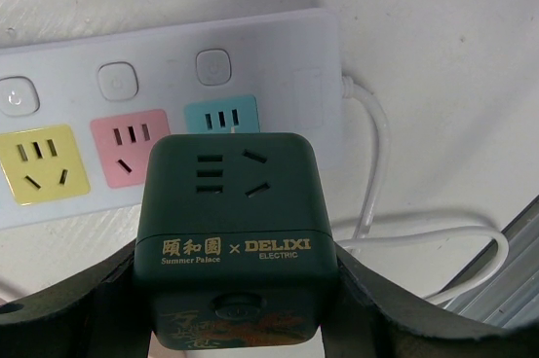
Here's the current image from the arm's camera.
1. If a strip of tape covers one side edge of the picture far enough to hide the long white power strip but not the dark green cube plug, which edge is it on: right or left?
left
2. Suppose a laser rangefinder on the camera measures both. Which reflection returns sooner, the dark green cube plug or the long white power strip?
the dark green cube plug
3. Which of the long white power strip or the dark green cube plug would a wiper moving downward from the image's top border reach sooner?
the long white power strip
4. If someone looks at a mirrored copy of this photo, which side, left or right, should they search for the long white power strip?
right
